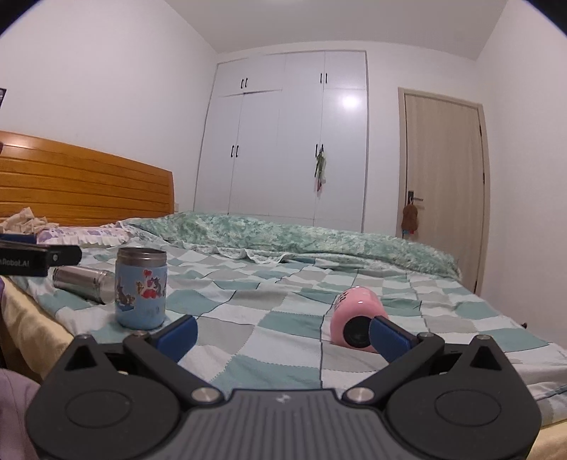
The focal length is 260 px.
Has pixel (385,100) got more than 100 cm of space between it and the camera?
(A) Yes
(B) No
A
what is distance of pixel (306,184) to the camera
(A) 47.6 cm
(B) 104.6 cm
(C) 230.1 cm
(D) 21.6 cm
C
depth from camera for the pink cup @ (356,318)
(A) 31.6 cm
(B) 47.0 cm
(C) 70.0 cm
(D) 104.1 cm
A
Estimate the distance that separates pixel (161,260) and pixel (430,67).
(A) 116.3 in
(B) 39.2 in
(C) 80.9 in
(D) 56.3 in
A
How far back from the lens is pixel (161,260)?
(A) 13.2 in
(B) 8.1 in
A
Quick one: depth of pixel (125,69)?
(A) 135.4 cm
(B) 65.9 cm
A
